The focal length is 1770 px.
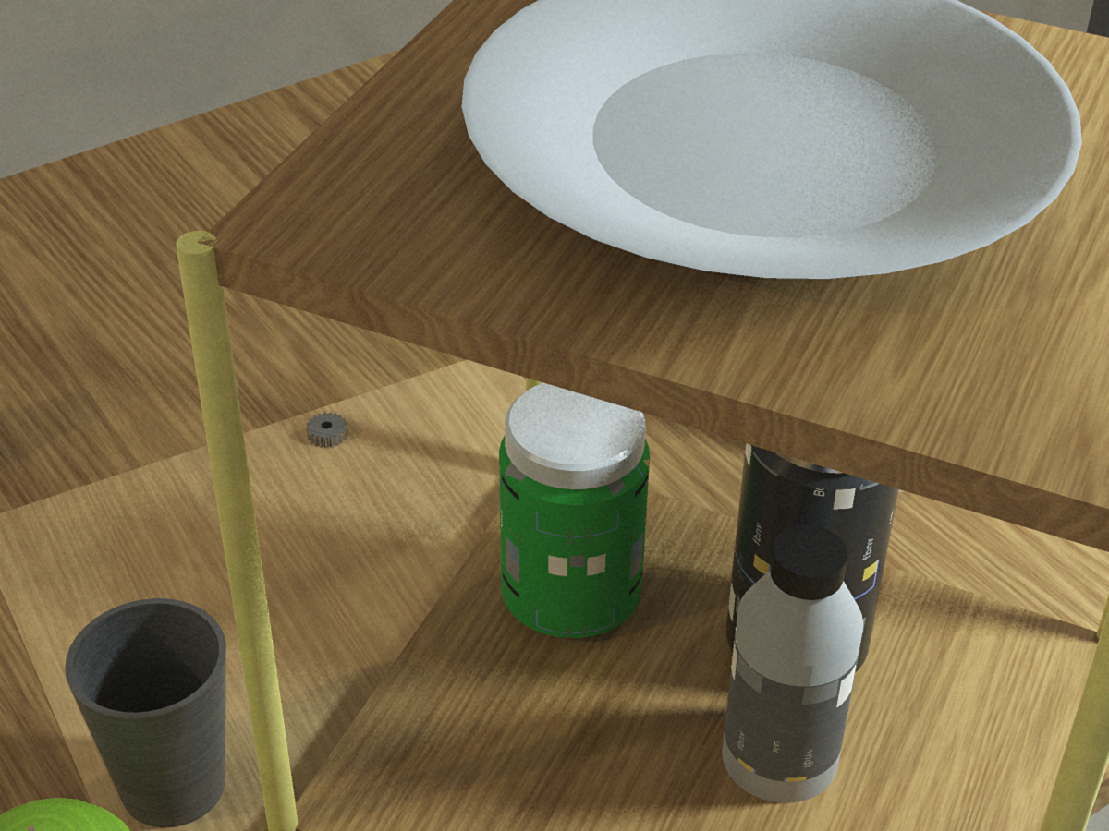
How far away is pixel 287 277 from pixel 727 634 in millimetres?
359

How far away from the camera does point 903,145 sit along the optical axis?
61.0cm

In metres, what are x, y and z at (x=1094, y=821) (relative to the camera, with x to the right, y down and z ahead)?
(0.583, 0.438, 1.912)

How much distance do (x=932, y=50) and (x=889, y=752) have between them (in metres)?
0.327

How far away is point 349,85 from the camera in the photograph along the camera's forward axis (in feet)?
4.178

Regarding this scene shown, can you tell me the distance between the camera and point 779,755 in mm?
760

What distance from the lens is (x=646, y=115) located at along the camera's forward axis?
2.043 ft

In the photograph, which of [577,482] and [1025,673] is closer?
[577,482]

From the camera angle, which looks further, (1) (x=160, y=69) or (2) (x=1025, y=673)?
(1) (x=160, y=69)

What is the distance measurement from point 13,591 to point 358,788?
0.749 ft

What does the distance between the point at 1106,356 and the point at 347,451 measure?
0.528 m

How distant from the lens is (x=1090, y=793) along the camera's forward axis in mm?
541

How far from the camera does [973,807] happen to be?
0.779m

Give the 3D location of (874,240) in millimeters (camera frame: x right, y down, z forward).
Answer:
(101, -55, 557)

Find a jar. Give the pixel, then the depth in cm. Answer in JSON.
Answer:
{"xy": [572, 511], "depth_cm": 79.0}

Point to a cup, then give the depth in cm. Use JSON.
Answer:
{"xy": [147, 675], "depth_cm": 79.0}

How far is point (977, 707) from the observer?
2.698 ft

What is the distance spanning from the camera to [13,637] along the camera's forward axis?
34.25 inches
